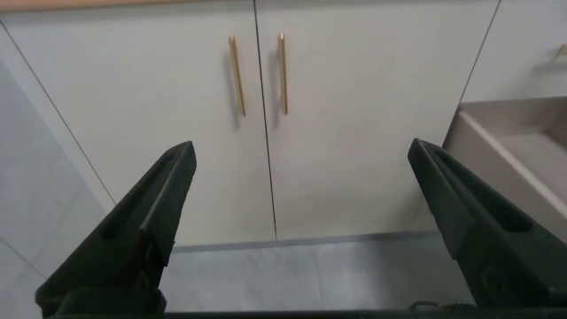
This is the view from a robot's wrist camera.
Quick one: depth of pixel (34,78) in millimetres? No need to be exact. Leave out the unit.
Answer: 527
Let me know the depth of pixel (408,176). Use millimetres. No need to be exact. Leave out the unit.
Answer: 740
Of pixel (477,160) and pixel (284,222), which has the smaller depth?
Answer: pixel (477,160)
